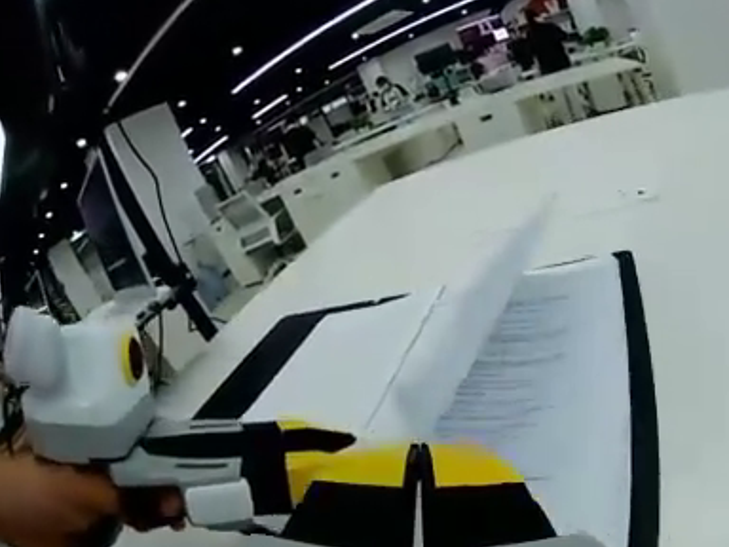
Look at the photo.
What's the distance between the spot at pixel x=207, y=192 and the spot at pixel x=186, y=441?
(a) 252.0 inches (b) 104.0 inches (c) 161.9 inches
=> (c) 161.9 inches
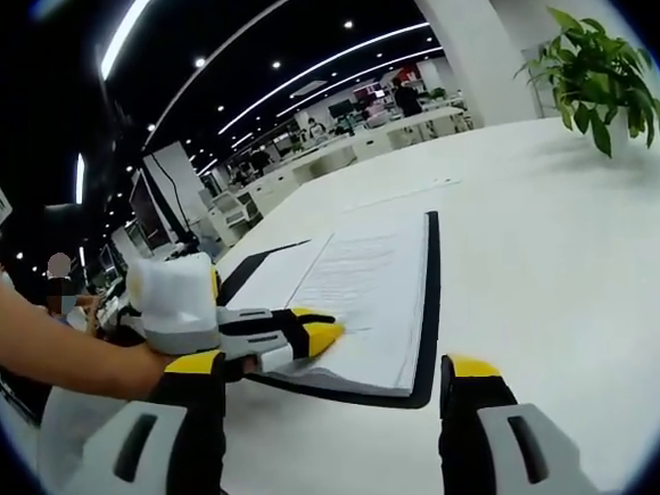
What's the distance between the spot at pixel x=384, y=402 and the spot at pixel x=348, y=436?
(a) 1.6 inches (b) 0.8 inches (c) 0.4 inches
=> (a) 1.6 inches
